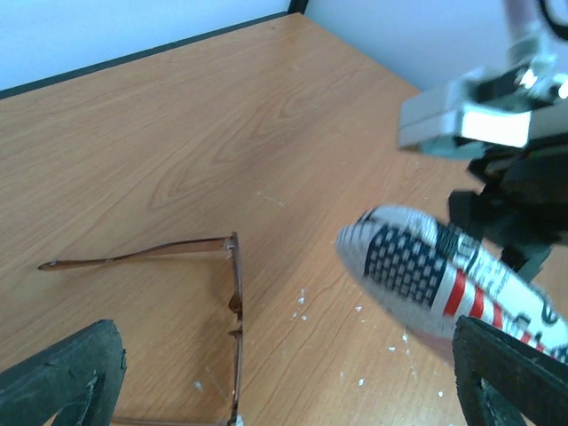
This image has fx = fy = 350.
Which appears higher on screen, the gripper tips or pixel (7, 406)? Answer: the gripper tips
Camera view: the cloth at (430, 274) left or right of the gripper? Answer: right
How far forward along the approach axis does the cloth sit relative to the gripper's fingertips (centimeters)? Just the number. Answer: 2.4
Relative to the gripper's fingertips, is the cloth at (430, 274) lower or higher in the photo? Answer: higher
